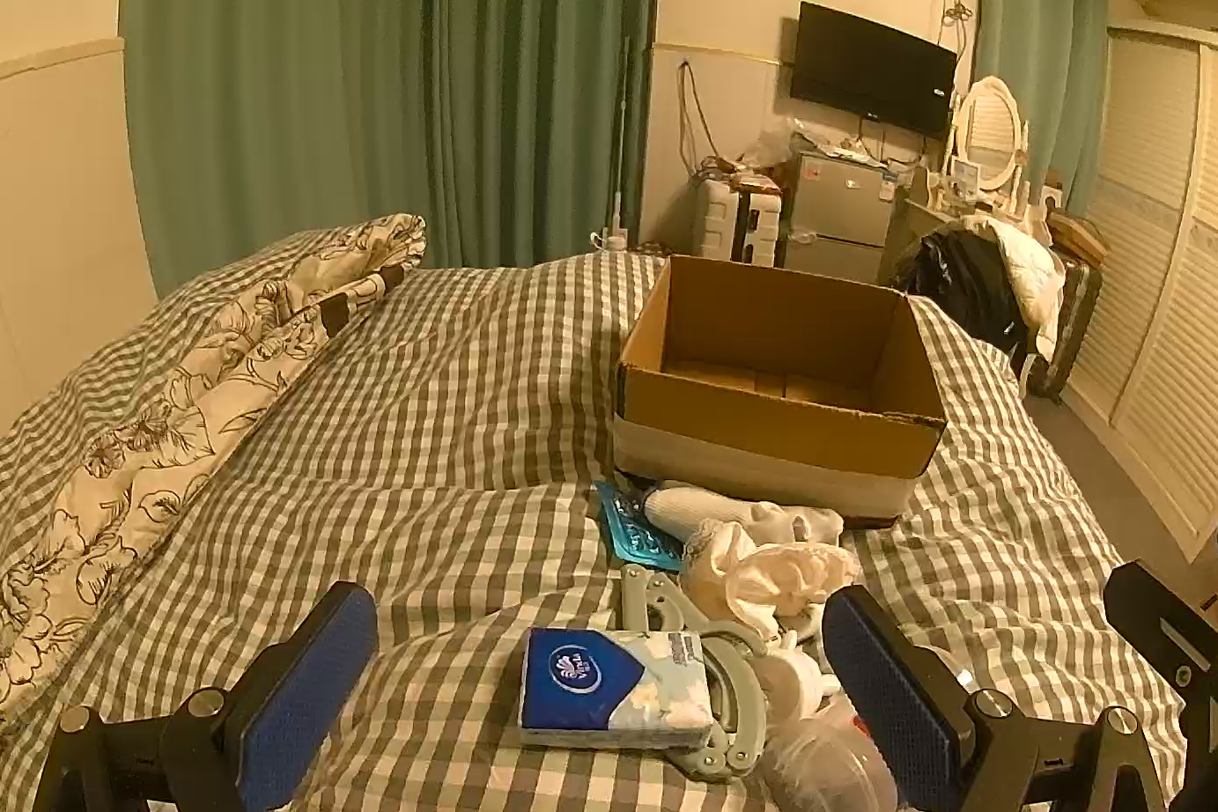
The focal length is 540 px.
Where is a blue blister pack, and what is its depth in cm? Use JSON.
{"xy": [636, 540], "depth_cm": 31.8}
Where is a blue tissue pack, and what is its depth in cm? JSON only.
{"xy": [592, 687], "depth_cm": 18.9}
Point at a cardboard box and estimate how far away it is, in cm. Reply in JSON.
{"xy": [837, 417], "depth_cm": 30.5}
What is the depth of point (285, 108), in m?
1.003
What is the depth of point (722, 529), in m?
0.292
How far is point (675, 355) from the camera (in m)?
0.516
